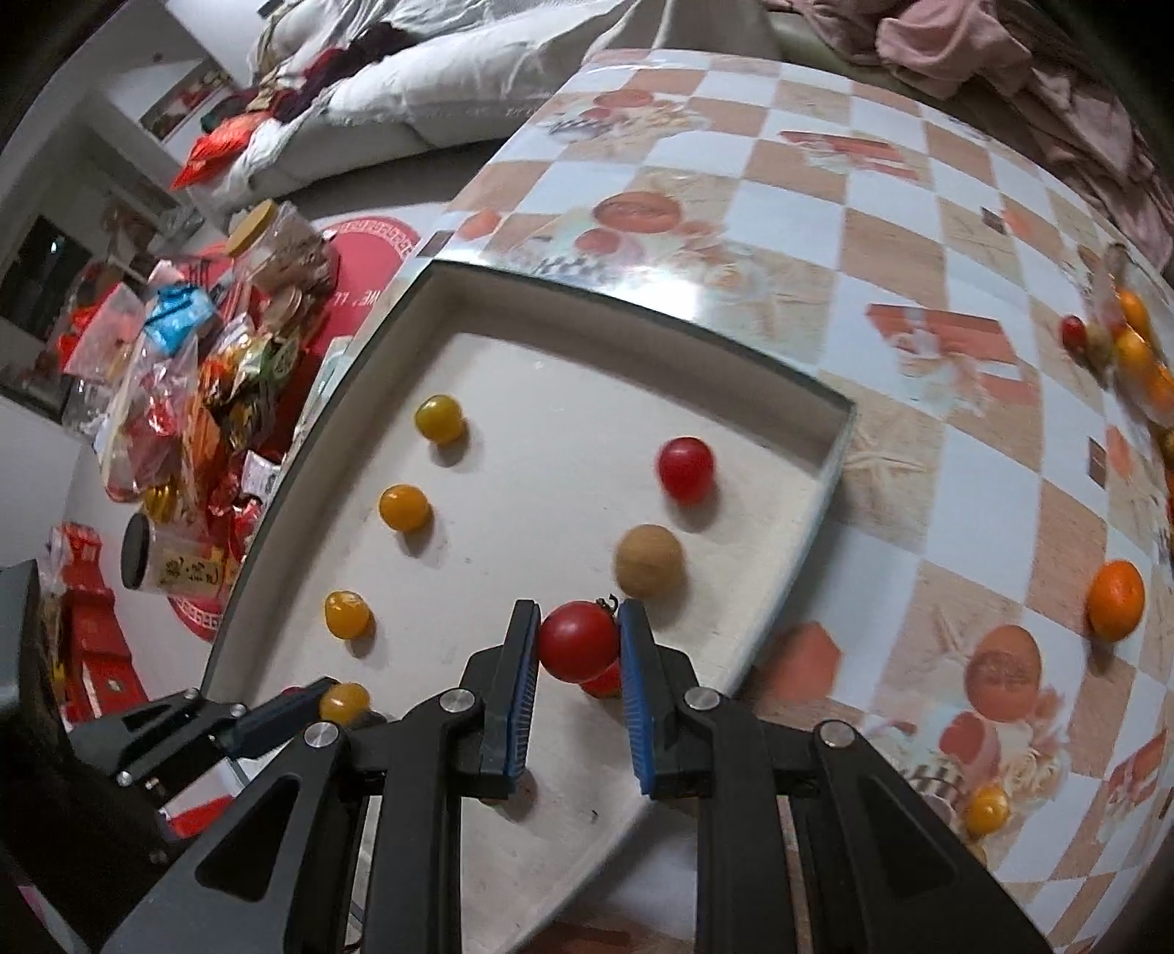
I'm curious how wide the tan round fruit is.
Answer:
About 2.5 cm.
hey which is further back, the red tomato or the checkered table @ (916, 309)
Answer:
The checkered table.
